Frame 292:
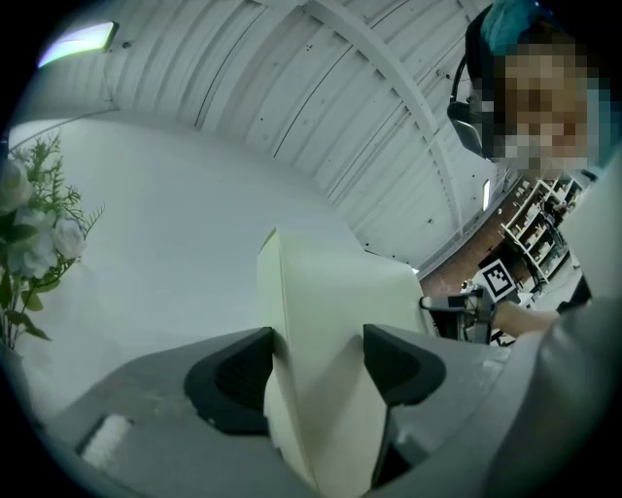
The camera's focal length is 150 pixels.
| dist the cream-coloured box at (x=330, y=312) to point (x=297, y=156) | 1.457 meters |
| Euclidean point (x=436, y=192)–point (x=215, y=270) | 3.090 meters |
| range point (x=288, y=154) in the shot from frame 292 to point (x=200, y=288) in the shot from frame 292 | 1.363 meters |
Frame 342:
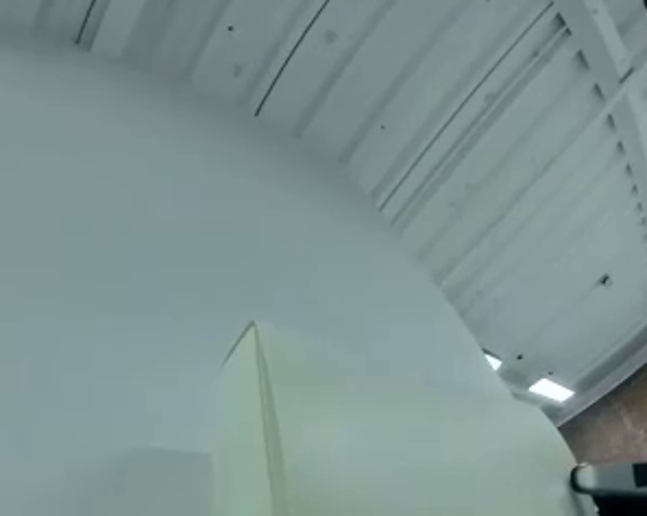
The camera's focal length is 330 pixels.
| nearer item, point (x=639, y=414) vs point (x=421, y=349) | Point (x=421, y=349) |
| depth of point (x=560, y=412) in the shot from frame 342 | 3.597 meters |
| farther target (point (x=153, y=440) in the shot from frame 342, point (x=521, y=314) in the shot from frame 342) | Point (x=521, y=314) in the shot from frame 342 |
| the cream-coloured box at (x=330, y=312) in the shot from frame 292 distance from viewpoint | 0.110 meters |
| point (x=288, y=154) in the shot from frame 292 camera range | 1.174 meters |
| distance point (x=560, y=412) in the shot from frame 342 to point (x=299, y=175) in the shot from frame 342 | 4.900 meters |
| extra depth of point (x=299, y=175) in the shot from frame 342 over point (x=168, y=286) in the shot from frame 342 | 0.596 meters |
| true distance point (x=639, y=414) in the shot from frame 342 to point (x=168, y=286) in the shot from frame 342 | 5.475 meters |
